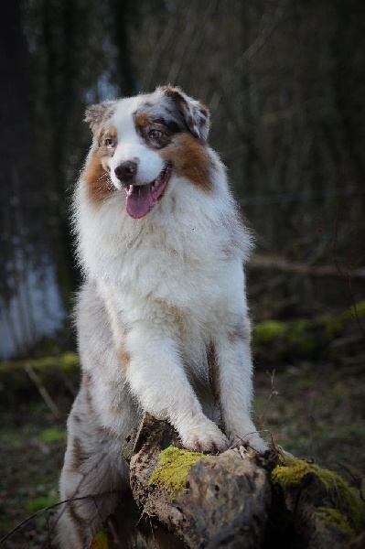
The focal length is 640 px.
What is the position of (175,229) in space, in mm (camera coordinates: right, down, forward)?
(-43, -266, 3744)

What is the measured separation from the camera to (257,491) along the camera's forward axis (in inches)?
97.0

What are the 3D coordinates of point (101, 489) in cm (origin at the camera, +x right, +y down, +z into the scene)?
(-51, 135, 400)

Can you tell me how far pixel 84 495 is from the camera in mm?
3998

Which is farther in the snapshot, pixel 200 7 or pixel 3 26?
pixel 200 7

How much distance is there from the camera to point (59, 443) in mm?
7008

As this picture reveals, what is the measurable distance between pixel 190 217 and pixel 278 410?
15.2 feet

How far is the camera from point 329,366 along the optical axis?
9.41 m

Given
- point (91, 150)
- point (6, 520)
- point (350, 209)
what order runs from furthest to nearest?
point (350, 209), point (6, 520), point (91, 150)

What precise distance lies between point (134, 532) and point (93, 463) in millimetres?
535

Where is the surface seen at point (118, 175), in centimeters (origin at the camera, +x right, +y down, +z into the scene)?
(-36, -56, 357)

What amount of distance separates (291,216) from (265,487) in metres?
11.5

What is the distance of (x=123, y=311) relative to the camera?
12.1ft

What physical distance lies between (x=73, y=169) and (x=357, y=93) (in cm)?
843

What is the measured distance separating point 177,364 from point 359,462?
115 inches

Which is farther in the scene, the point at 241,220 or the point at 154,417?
the point at 241,220

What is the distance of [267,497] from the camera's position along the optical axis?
246 centimetres

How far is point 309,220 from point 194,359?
10.4m

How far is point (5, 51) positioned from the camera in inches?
428

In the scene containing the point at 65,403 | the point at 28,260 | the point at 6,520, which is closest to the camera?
the point at 6,520

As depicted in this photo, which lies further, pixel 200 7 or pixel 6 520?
pixel 200 7

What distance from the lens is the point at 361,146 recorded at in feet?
52.2

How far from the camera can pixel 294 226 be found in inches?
521
